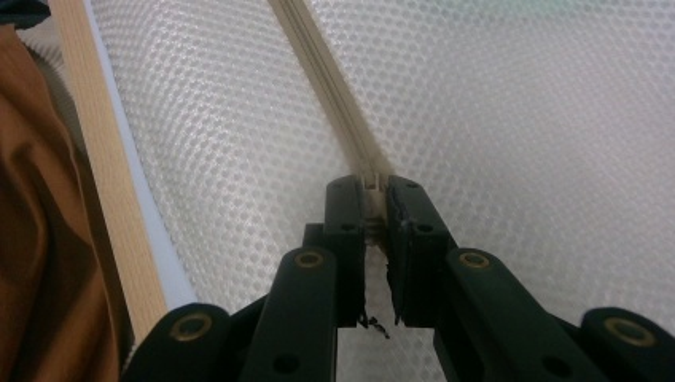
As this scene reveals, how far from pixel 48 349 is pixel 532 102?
10.38 inches

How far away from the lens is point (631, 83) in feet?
0.465

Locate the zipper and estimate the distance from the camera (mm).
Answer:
[327,88], 131 mm

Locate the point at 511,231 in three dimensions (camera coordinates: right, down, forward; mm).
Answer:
(57, 13, 112)

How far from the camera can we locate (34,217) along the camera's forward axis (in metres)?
0.190

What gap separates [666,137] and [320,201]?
141 mm

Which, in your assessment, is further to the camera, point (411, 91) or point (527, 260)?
point (411, 91)

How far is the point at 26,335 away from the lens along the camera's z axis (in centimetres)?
18.1

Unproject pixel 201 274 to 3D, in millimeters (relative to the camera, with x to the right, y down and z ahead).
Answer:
(-45, 28, 116)

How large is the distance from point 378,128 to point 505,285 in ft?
0.243

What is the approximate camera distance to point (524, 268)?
0.347 feet

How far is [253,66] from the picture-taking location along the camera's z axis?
13.6 cm

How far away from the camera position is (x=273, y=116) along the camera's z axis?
126 mm

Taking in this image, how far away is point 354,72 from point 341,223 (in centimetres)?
7.6

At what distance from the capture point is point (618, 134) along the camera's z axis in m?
0.138

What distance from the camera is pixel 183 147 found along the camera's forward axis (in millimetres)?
126
